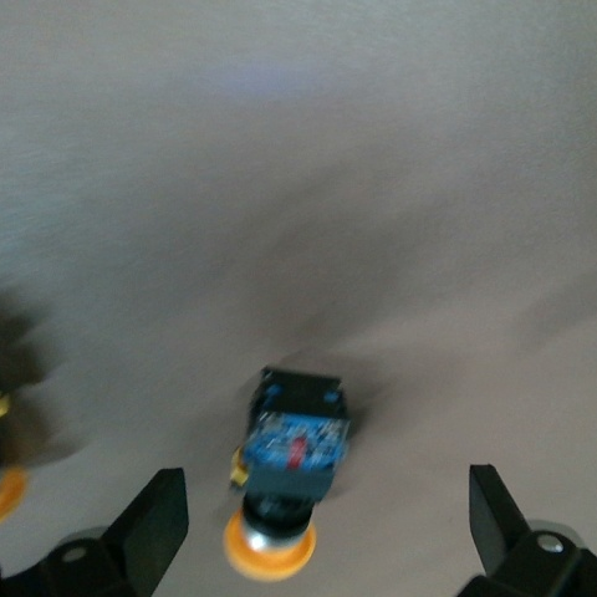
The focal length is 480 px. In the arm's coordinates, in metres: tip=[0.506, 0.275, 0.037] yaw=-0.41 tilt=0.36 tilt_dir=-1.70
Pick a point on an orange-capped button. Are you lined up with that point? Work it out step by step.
Orange-capped button: pixel (286, 467)
Going straight down, the gripper lands at: (325, 443)
Error right in the image ≈ -0.015 m
Error up in the image ≈ -0.009 m
Image right, in the arm's axes = (cos(yaw), sin(yaw)) = (cos(-0.41), sin(-0.41)) = (0.917, -0.399)
Image up, in the arm's axes = (-sin(yaw), cos(yaw)) = (0.399, 0.917)
Move = error right × image right + error up × image up = -0.015 × (0.917, -0.399) + (-0.009) × (0.399, 0.917) = (-0.017, -0.002) m
Target = tip + move = (0.506, 0.275) + (-0.017, -0.002) = (0.489, 0.273) m
Distance to move = √((-0.017)² + (-0.002)²) = 0.017 m
Lined up (within 0.02 m)? 0.017 < 0.02, so yes
